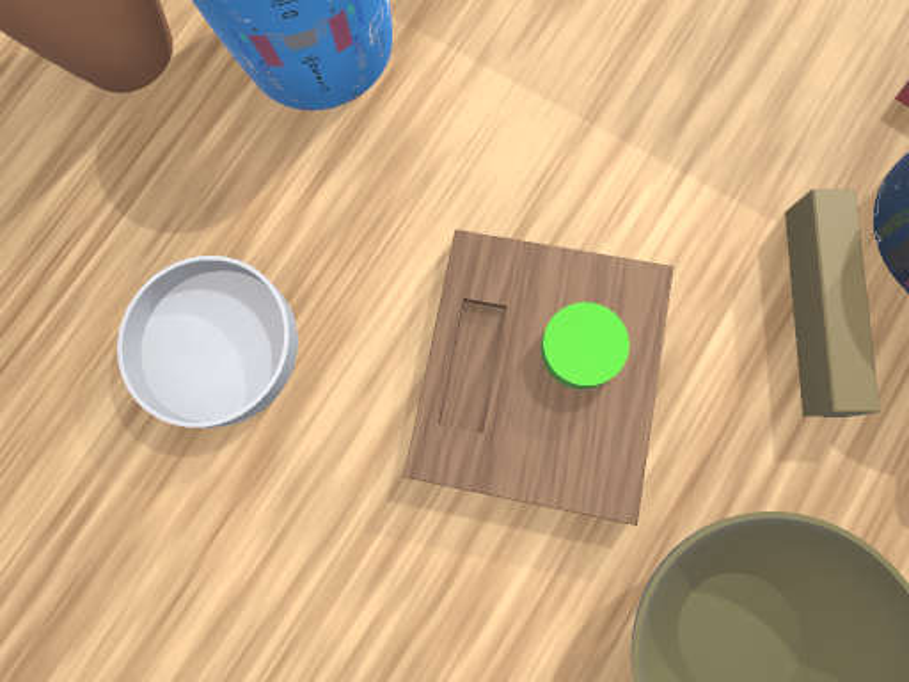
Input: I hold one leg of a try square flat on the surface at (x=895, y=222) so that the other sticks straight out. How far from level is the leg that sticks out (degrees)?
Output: 4
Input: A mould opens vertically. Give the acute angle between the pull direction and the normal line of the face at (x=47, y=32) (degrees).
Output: 82
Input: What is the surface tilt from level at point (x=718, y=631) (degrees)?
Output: 0
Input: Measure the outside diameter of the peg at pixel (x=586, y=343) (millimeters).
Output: 34
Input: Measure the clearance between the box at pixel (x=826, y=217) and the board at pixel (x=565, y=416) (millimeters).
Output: 54
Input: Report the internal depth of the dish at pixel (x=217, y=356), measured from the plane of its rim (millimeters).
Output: 14
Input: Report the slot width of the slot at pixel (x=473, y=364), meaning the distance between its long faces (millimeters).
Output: 19
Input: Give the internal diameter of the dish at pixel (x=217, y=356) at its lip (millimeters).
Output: 71
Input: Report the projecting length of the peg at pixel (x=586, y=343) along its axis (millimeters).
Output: 13
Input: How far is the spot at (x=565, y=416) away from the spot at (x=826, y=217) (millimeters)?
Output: 133
